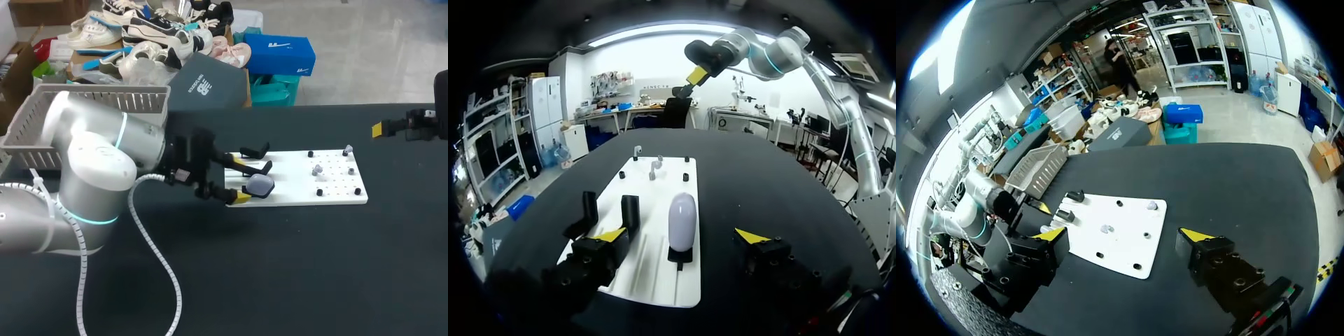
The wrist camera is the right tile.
> Quick one: depth of the board near (1113, 237)?
About 27.7 cm.
> is pixel (1067, 61) closer than 170 cm to the camera
True or false?
False.
> What depth does the camera see pixel (1194, 73) at?
About 211.6 cm.
> Estimate how far from the lens pixel (1196, 278) is.
About 5.9 cm.
> Need depth of pixel (1058, 126) from the camera.
About 166.9 cm.
